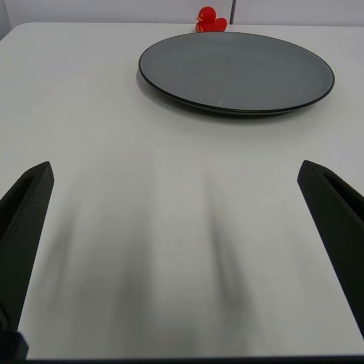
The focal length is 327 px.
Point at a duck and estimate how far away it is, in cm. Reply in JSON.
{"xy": [210, 20], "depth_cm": 50.0}
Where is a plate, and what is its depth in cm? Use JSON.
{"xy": [235, 72], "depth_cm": 41.4}
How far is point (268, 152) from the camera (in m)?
0.302
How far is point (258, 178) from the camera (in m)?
0.276
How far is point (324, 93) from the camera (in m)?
0.341
